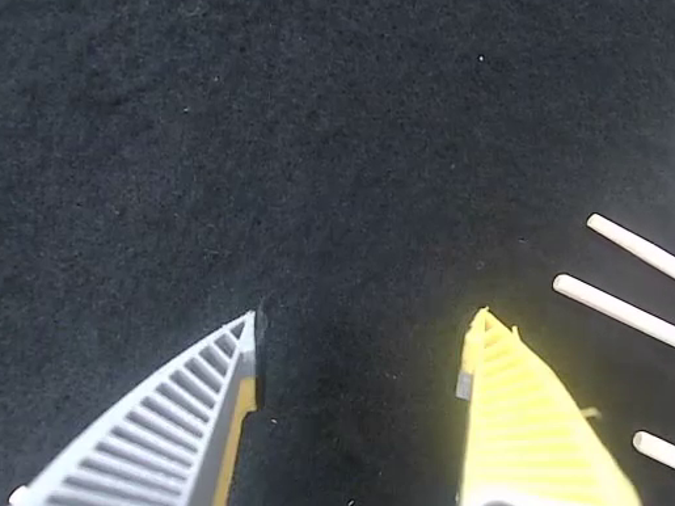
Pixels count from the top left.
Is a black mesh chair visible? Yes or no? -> no
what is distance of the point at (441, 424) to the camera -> 0.165 m
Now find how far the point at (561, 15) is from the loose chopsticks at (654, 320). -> 0.109 m
